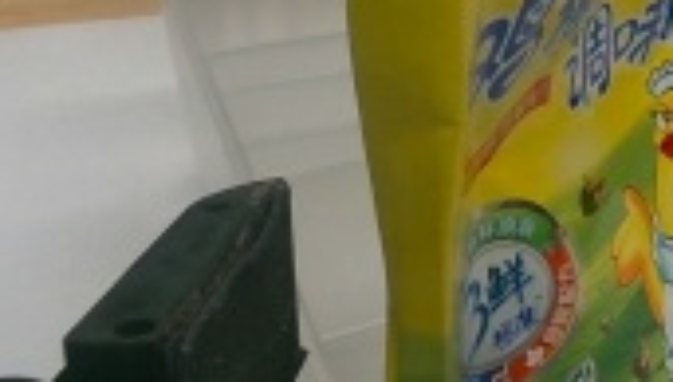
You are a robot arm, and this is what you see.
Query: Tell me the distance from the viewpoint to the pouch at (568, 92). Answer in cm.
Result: 17 cm
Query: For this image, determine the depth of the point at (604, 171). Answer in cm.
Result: 18 cm
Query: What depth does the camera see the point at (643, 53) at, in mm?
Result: 182 mm
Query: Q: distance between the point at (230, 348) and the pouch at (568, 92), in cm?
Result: 11 cm
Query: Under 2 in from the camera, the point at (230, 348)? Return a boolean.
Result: false
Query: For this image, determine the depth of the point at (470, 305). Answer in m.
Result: 0.16 m
